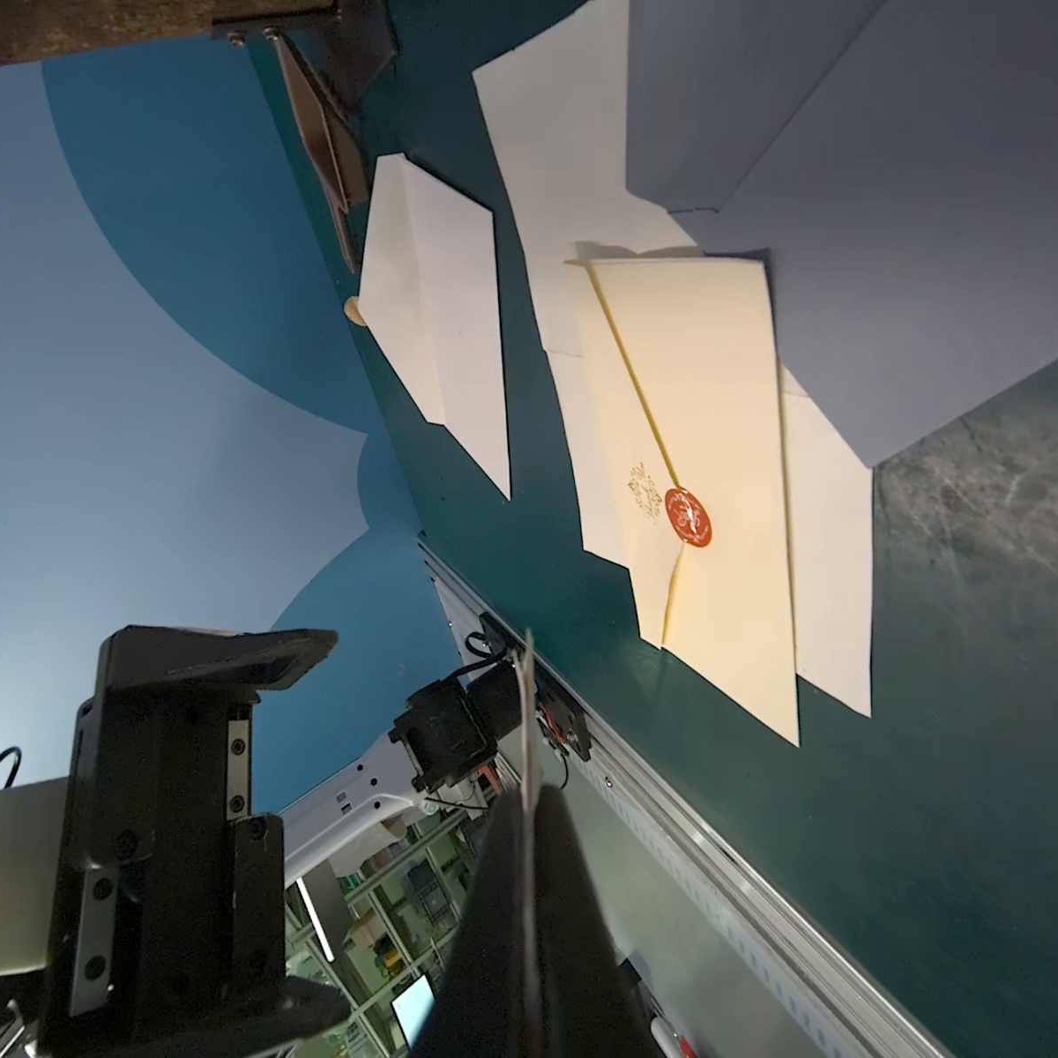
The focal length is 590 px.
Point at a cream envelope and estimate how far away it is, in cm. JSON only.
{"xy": [672, 321], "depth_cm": 23.7}
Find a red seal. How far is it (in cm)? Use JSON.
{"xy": [689, 523], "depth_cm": 28.2}
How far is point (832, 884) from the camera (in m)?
0.312
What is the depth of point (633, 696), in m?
0.435
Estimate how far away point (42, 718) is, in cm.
71.9
